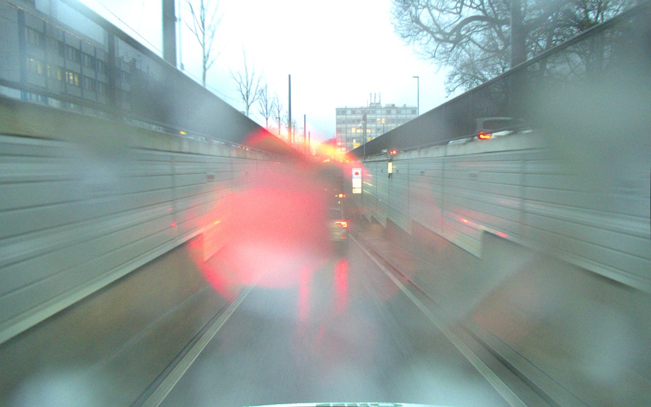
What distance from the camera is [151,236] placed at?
20.6 ft

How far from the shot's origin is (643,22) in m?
5.30

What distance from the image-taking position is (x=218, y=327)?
6.66 m

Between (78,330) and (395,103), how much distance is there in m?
33.7

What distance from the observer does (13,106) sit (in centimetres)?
360

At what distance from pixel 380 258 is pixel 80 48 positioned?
32.8m

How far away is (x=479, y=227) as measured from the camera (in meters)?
9.96

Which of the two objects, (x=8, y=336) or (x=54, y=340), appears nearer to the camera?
(x=8, y=336)

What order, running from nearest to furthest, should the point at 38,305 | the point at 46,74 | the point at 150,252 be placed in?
the point at 38,305 < the point at 46,74 < the point at 150,252

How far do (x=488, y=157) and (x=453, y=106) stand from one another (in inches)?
134

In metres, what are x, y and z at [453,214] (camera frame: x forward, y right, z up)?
(11.81, 2.65, -0.29)

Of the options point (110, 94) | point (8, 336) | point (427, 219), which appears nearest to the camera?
point (8, 336)

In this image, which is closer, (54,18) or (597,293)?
(54,18)

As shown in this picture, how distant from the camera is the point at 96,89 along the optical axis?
527 cm

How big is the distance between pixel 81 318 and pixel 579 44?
603 cm

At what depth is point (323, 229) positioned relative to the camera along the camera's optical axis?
58.1 ft

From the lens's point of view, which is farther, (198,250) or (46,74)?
(198,250)

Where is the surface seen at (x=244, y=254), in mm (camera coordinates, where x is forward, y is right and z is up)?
(13909, -2198, -1320)

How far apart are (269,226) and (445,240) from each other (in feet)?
32.0

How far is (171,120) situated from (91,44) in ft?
9.26

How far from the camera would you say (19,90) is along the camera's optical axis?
3583 millimetres

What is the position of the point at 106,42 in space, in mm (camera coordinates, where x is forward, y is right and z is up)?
(5815, -2379, 1592)

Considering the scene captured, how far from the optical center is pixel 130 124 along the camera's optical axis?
5.80 m
